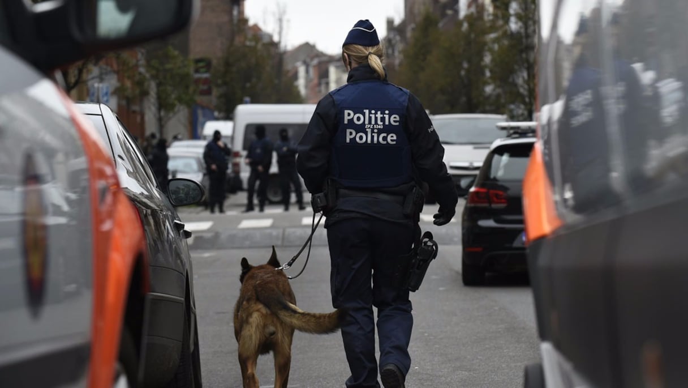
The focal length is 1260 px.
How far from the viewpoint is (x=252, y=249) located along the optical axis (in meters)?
18.5

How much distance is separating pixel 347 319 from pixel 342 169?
28.9 inches

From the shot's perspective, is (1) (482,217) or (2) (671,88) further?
(1) (482,217)

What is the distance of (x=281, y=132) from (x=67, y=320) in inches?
997

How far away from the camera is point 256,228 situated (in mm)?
20766

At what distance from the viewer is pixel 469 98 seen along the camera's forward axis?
56.9m

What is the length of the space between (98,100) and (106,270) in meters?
22.0

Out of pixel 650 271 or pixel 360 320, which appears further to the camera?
pixel 360 320

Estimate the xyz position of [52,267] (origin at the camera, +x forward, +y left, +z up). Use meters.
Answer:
(2.47, 0.57, -0.14)

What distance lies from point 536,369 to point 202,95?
68.3 m

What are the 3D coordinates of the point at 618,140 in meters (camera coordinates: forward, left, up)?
(2.53, -0.55, 0.11)

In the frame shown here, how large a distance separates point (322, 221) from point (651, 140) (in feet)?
66.6

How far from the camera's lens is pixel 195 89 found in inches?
2064

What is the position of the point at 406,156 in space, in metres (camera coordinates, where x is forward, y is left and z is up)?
(6.18, -0.31, 0.18)

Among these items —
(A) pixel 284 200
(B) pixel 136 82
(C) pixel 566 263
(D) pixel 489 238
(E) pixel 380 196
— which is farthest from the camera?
(B) pixel 136 82

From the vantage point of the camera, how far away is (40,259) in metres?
2.42

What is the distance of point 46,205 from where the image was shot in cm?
251

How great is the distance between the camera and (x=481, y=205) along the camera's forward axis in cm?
1278

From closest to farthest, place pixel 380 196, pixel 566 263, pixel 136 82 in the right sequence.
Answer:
pixel 566 263
pixel 380 196
pixel 136 82

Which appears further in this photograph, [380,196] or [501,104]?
[501,104]

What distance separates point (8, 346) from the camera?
2.31 metres

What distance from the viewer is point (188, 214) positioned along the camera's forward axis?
1086 inches

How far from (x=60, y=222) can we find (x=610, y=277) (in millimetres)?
1109
